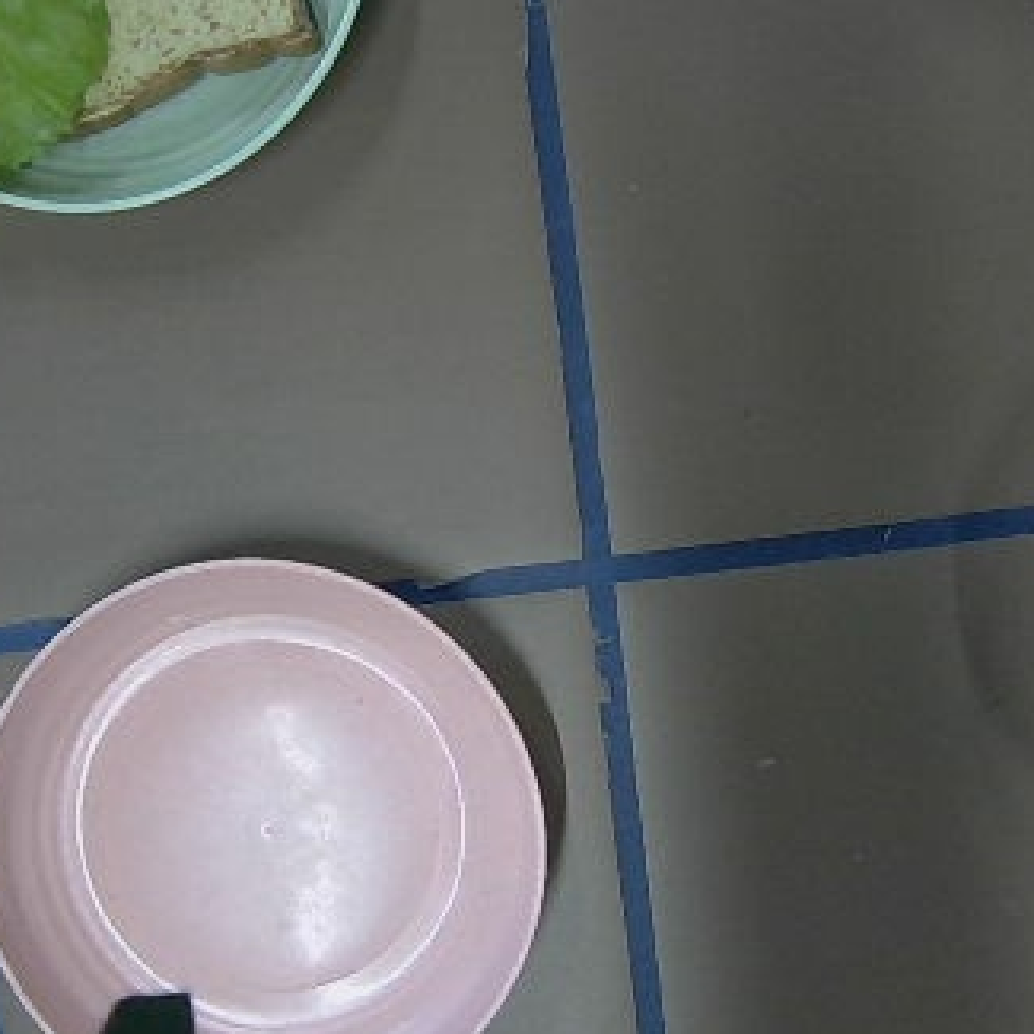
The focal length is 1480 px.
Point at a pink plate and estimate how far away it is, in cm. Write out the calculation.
Position in the image: (265, 835)
Endpoints: (5, 710), (518, 972)
Size in pixels = √((518 - 5)² + (972 - 710)²) = 576 px
Actual size ≈ 20.1 cm
Depth = focal length × actual size / size in pixels = 1480 × 20.1 / 576 = 51.6 cm
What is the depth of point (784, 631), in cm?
52.0
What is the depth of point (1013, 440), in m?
0.511
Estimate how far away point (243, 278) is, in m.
0.523
